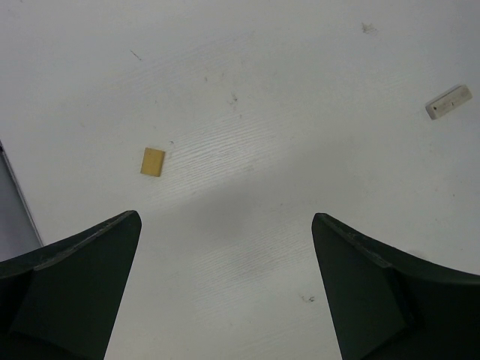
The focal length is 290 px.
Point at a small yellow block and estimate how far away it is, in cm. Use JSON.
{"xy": [151, 160], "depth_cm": 35.5}
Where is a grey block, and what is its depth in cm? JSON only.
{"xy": [449, 101], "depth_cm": 37.5}
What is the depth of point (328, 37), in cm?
37.0
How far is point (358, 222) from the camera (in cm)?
38.0
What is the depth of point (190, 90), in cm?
36.5
